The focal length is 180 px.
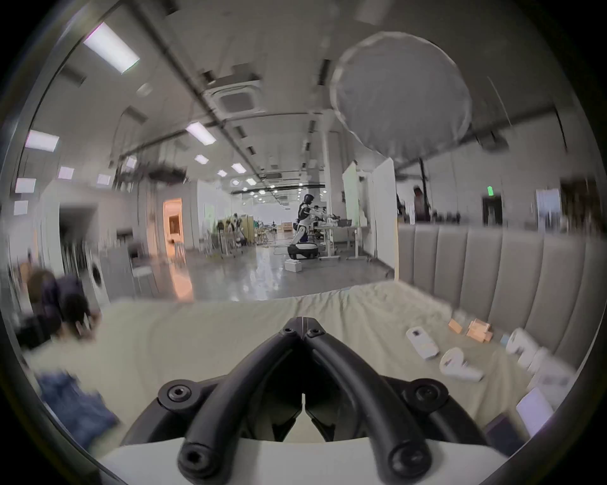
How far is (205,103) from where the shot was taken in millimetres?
2681

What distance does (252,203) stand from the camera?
23.167ft

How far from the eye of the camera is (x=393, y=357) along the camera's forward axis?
1.305 feet

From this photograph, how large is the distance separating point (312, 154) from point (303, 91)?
339.8 cm

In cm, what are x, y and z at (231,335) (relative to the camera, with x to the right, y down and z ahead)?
(-27.4, 35.5, 59.0)

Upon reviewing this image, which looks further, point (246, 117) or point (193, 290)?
point (246, 117)

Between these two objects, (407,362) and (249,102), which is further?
(249,102)

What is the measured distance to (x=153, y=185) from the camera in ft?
18.398

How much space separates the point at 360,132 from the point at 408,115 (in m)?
0.338

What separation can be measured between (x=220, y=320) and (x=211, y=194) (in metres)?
7.582

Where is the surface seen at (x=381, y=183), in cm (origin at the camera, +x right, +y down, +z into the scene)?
(133.6, -102.4, 281.6)

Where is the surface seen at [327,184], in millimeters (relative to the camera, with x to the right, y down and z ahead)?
(797, -1998, 5915)

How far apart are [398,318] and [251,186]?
7632mm

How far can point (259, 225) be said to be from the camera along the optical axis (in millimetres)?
6889

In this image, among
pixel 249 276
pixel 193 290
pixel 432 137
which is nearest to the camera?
pixel 432 137

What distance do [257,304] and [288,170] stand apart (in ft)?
23.453

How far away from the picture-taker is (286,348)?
3.01 inches

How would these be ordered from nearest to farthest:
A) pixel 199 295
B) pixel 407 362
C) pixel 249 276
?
1. pixel 407 362
2. pixel 199 295
3. pixel 249 276

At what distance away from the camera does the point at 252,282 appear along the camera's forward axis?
2879 millimetres

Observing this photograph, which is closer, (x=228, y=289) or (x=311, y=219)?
(x=228, y=289)

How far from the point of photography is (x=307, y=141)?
6489mm

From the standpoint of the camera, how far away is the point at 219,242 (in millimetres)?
6046

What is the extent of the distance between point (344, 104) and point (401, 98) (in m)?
0.353
